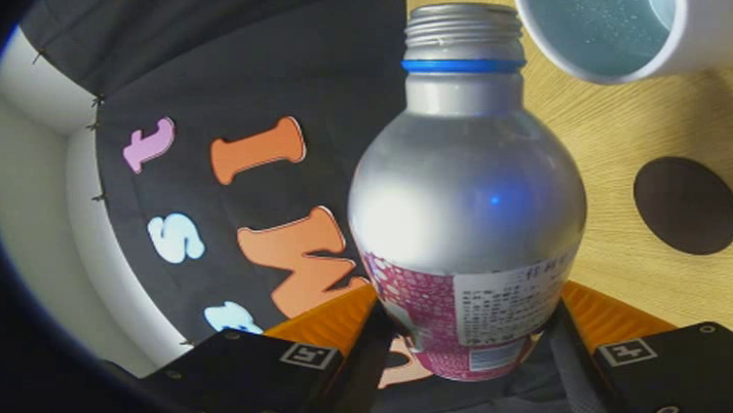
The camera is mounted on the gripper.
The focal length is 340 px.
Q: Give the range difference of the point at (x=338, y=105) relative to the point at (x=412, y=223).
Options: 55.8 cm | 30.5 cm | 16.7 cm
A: 55.8 cm
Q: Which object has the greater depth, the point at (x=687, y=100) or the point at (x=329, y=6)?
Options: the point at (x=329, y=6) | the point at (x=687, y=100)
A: the point at (x=329, y=6)
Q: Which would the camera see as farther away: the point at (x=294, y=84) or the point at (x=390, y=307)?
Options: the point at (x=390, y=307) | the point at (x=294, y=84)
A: the point at (x=294, y=84)
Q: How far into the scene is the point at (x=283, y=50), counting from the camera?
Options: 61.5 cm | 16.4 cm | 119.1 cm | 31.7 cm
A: 61.5 cm
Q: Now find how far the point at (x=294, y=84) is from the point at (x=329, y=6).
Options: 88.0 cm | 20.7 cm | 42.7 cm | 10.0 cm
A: 20.7 cm
